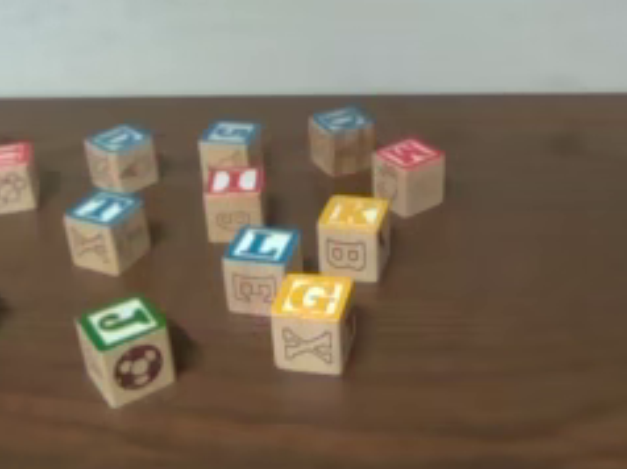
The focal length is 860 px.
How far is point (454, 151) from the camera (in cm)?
53.6
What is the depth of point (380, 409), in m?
0.344
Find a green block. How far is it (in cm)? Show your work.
Pixel: (133, 317)
Endpoints: (87, 336), (156, 310)
Span in pixels = sqrt((156 - 87)^2 + (336 - 310)^2) = 74 px
Real span: about 2.9 cm
Distance = focal length * real span / span in pixels = 860 * 2.9 / 74 = 33.7 cm
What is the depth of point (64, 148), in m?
0.565
